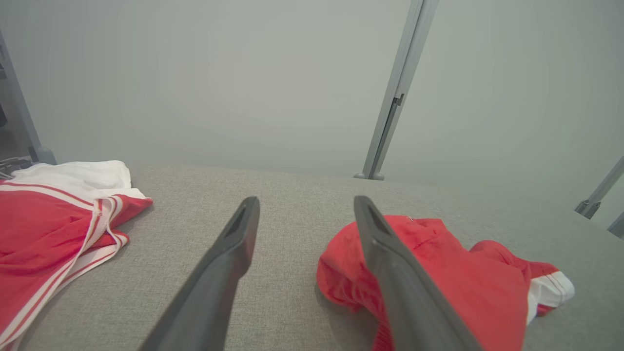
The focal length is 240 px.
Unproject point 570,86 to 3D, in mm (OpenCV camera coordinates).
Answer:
(827, -273, 725)

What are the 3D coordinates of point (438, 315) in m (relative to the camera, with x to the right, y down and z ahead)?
(0.030, 0.034, 0.056)

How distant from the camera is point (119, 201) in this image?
256 mm

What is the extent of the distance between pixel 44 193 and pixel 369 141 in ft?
2.293

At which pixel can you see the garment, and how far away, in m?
(453,273), 0.166 m

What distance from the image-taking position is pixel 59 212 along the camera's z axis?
9.16 inches

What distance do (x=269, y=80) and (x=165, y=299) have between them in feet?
1.789

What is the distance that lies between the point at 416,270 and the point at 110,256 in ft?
0.950

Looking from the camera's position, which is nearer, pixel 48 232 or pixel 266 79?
pixel 48 232

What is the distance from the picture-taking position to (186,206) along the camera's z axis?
32.5 cm

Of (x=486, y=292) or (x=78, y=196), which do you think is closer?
(x=486, y=292)

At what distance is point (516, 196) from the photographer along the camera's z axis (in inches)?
21.56

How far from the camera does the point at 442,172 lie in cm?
84.9

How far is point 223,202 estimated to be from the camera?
343 millimetres

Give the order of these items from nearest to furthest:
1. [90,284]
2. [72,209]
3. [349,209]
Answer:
1. [90,284]
2. [72,209]
3. [349,209]

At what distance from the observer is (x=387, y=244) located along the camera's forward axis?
0.077 metres

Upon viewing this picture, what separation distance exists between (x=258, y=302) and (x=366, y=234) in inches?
7.00

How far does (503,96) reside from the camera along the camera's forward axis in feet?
2.389
